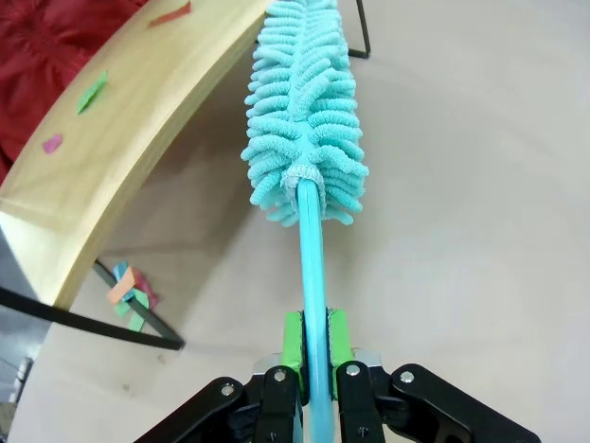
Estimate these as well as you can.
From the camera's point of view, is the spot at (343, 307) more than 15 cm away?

Yes

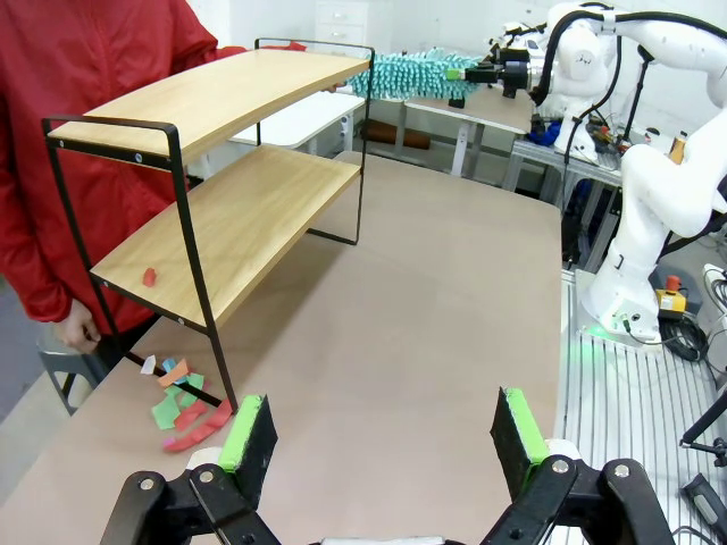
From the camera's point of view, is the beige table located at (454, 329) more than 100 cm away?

No

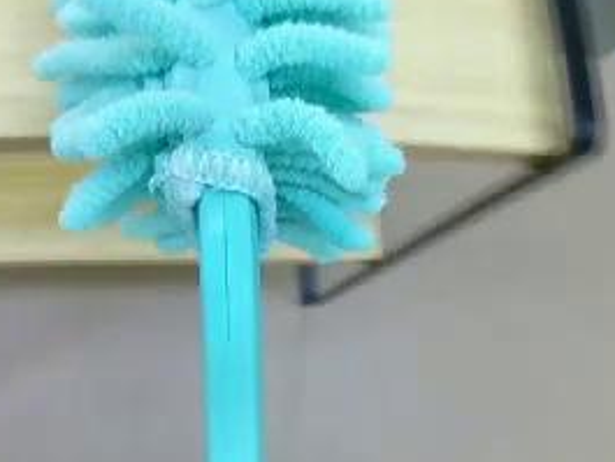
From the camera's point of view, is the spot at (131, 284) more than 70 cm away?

No

